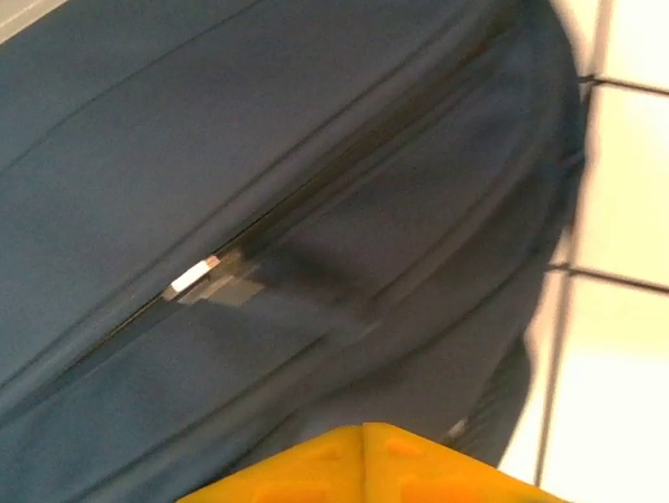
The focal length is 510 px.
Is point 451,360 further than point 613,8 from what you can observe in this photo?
No

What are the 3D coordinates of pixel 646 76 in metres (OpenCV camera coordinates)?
(0.157, -0.088, 0.252)

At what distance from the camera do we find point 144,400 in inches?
8.49

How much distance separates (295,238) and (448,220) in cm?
6.7

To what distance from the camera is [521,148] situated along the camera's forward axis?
0.758ft

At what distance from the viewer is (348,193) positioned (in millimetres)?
228

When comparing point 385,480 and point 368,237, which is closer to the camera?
point 385,480

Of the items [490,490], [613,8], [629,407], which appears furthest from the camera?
[613,8]

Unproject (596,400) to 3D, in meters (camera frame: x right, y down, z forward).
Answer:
(0.114, 0.065, 0.217)

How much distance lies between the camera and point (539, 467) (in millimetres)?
212

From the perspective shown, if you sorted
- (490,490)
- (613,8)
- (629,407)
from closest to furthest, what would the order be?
(490,490) < (629,407) < (613,8)

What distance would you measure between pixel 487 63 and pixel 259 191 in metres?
0.122

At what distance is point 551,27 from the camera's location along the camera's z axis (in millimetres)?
250

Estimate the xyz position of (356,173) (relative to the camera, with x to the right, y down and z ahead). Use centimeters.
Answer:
(1.0, -3.4, 22.8)

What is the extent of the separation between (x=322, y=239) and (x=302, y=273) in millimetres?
17

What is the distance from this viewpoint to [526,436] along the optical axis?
21.5 cm

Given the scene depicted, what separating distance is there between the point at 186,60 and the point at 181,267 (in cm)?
9.4

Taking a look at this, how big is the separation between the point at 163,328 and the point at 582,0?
0.264 metres

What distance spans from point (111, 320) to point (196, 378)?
0.146ft

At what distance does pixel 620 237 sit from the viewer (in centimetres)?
23.3

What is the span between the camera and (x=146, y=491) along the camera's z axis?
0.212 meters

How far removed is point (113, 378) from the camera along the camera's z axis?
21.9 cm

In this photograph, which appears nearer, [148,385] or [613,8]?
[148,385]
